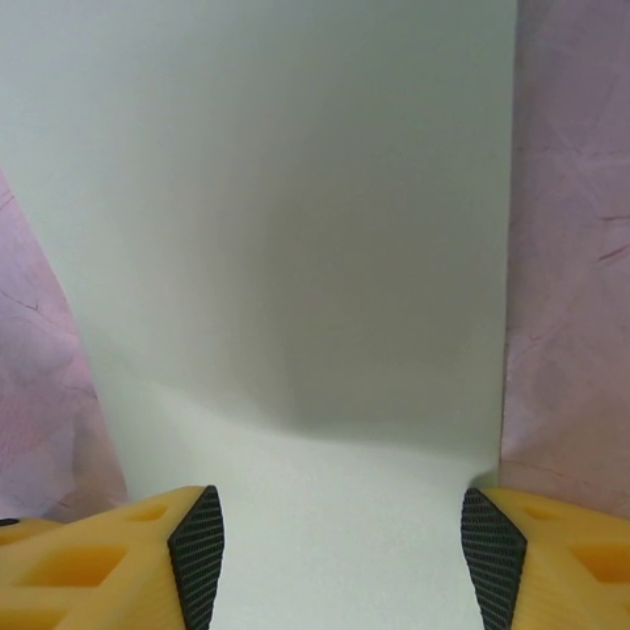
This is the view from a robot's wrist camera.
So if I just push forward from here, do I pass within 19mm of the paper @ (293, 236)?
nope
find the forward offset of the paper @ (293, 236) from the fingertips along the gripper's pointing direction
about 0.5in
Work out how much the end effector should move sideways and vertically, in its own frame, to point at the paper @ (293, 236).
0.3in to the left, 1.8in up
